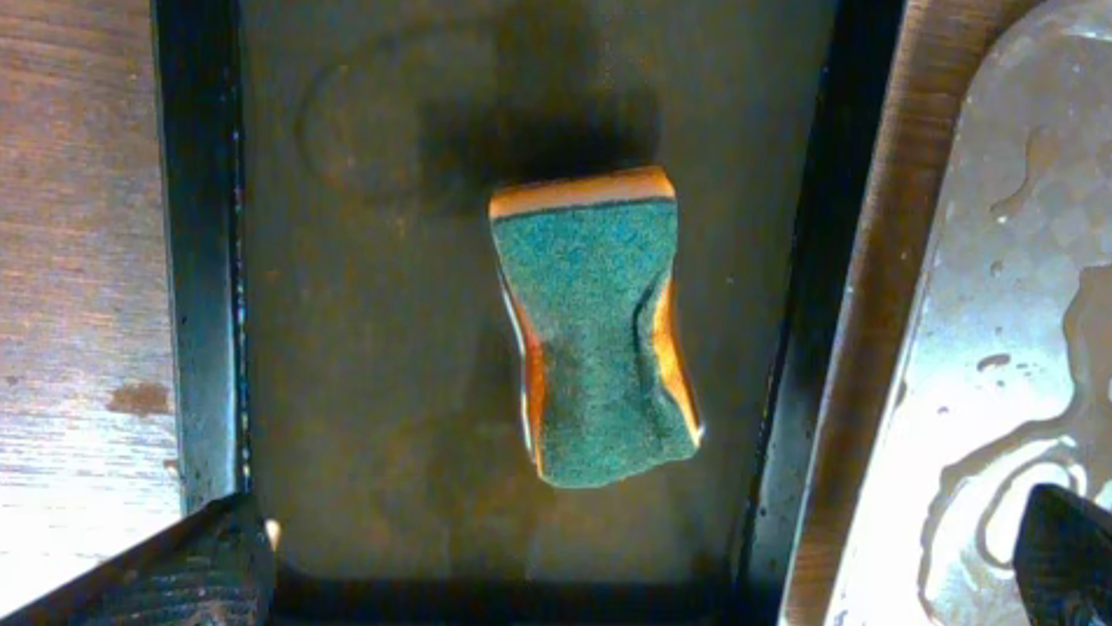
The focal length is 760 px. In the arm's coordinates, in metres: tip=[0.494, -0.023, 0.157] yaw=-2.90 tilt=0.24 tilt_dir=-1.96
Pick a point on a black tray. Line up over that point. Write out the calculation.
Black tray: pixel (494, 15)
Going straight down, the gripper lands at: (584, 261)
Error right in the picture ≈ -0.024 m
Error up in the picture ≈ 0.069 m
Picture right, in the arm's axes = (cos(yaw), sin(yaw)) = (cos(-2.90), sin(-2.90)) = (-0.971, -0.239)
Picture up, in the arm's axes = (-sin(yaw), cos(yaw)) = (0.239, -0.971)
Move = error right · picture right + error up · picture up = -0.024 · (-0.971, -0.239) + 0.069 · (0.239, -0.971) = (0.040, -0.061) m
Target = tip + move = (0.494, -0.023) + (0.040, -0.061) = (0.534, -0.084) m
Distance to move = √(0.040² + (-0.061)²) = 0.073 m
Lined up to begin with (within 0.02 m)? 0.073 ≥ 0.02, so no
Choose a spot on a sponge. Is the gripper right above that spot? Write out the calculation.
Sponge: pixel (582, 230)
Going straight down, the gripper lands at: (584, 261)
Error right in the picture ≈ 0.000 m
Error up in the picture ≈ 0.009 m
Picture right, in the arm's axes = (cos(yaw), sin(yaw)) = (cos(-2.90), sin(-2.90)) = (-0.971, -0.239)
Picture up, in the arm's axes = (-sin(yaw), cos(yaw)) = (0.239, -0.971)
Move = error right · picture right + error up · picture up = 0.000 · (-0.971, -0.239) + 0.009 · (0.239, -0.971) = (0.002, -0.009) m
Target = tip + move = (0.494, -0.023) + (0.002, -0.009) = (0.496, -0.032) m
Distance to move = √(0.002² + (-0.009)²) = 0.009 m
Lined up (within 0.02 m)? 0.009 < 0.02, so yes
